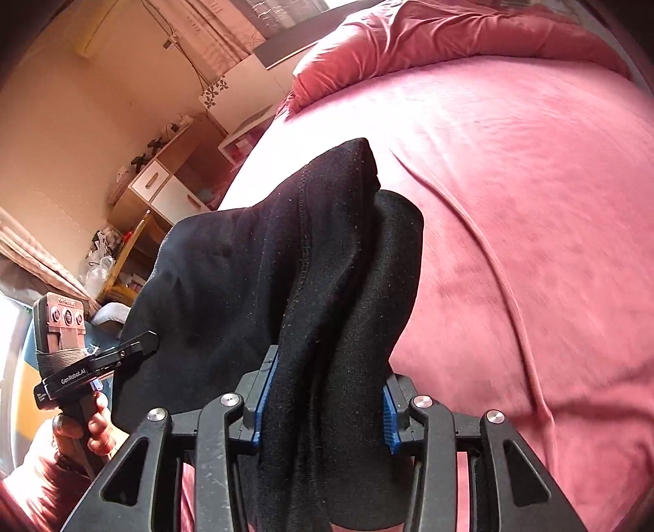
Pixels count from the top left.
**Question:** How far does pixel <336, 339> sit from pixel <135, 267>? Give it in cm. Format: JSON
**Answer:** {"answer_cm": 166.7}

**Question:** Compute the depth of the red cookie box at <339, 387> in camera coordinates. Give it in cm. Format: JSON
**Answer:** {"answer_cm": null}

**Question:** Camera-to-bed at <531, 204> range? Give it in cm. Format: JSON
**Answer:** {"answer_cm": 20.5}

